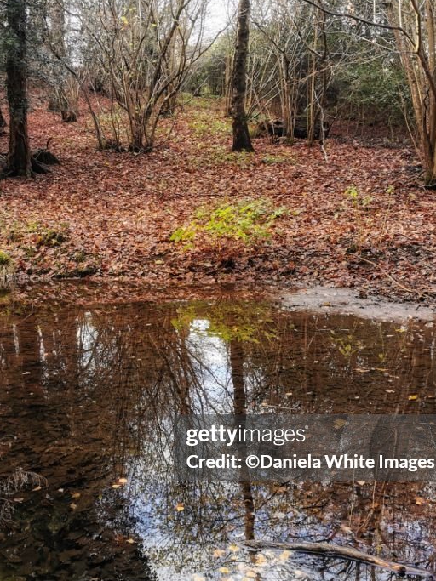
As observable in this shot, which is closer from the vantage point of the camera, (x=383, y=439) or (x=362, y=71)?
(x=383, y=439)

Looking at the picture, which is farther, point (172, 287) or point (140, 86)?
point (140, 86)

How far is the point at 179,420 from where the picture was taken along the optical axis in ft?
17.9

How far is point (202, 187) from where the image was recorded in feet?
53.2

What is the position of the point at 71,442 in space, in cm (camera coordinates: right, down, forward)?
(-125, 130, 492)

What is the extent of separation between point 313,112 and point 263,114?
410cm

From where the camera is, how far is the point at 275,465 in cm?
463

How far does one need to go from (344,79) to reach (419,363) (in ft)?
66.8

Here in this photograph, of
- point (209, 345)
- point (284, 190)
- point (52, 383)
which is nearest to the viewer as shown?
point (52, 383)

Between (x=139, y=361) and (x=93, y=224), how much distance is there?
6.70 metres

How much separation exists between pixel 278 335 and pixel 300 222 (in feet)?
18.1

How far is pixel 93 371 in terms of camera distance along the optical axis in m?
6.63

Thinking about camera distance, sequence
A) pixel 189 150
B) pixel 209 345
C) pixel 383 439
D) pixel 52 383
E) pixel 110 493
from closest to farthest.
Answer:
1. pixel 110 493
2. pixel 383 439
3. pixel 52 383
4. pixel 209 345
5. pixel 189 150

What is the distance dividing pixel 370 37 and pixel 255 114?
7.12 meters

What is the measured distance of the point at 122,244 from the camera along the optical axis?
1176 centimetres

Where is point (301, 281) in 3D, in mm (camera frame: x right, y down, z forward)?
(1486, -163, 10478)

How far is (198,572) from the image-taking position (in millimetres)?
3428

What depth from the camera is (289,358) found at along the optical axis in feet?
22.8

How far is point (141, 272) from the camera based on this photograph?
10887 millimetres

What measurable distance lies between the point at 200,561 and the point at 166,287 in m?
6.99

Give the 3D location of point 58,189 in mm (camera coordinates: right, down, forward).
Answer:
(-4435, -2808, 16162)

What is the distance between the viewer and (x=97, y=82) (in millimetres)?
29111
